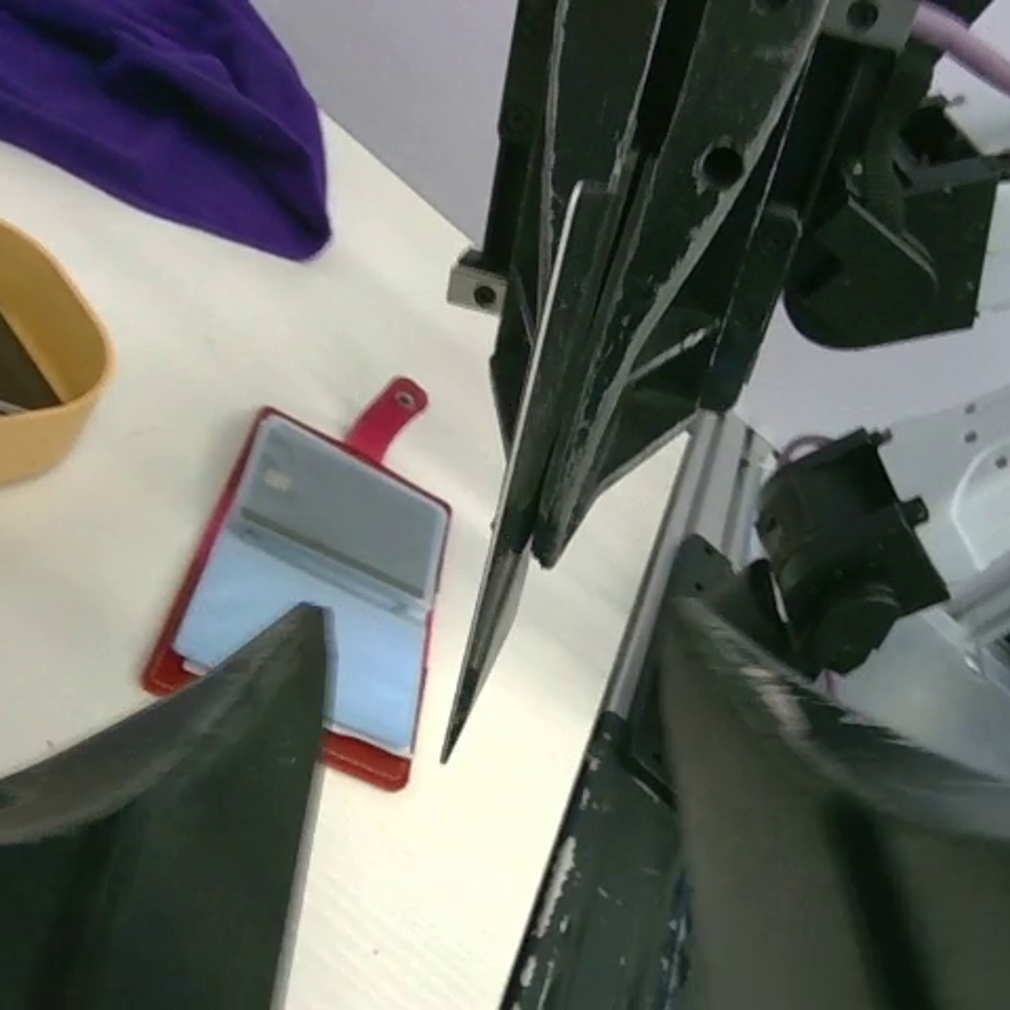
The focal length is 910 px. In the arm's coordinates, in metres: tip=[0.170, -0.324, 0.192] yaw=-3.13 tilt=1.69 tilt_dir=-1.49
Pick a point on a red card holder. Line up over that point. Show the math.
Red card holder: at (358, 758)
Going straight down, the gripper lands at: (142, 977)
Error right in the picture ≈ 0.055 m
Error up in the picture ≈ 0.085 m
Picture right, in the arm's axes = (cos(yaw), sin(yaw)) = (cos(-3.13), sin(-3.13)) = (-1.000, -0.012)
Picture up, in the arm's axes = (-sin(yaw), cos(yaw)) = (0.012, -1.000)
Move = error right × picture right + error up × picture up = 0.055 × (-1.000, -0.012) + 0.085 × (0.012, -1.000) = (-0.054, -0.086) m
Target = tip + move = (0.170, -0.324) + (-0.054, -0.086) = (0.116, -0.410) m
Length of the move = √((-0.054)² + (-0.086)²) = 0.102 m
Lined up already (within 0.02 m)? 0.102 ≥ 0.02, so no
